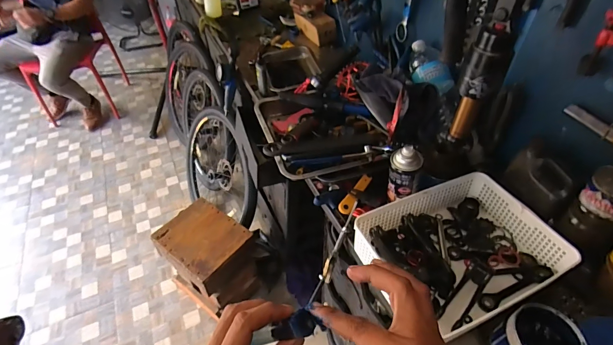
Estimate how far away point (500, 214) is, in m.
0.609
